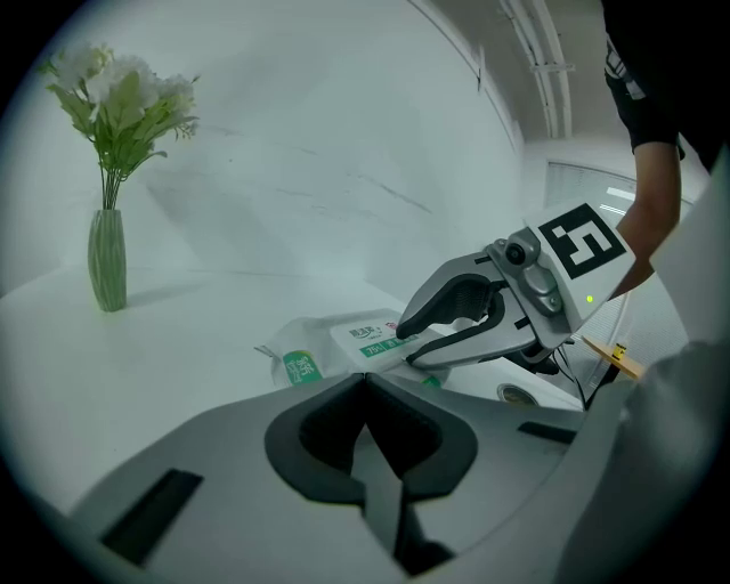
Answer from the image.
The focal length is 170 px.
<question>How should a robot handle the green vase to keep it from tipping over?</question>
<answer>Grip its body gently, keep it upright</answer>
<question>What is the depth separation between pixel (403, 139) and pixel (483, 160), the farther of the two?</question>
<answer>35.9 cm</answer>
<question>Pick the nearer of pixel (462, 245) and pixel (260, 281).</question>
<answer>Pixel (260, 281)</answer>
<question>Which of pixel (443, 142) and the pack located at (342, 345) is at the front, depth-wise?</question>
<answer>The pack located at (342, 345)</answer>
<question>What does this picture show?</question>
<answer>Seen from a gripper's camera, a second grey gripper with a black-and-white marker reaches a white and green pack on a white table, with a green vase of white flowers to the left and a person's arm at the right.</answer>
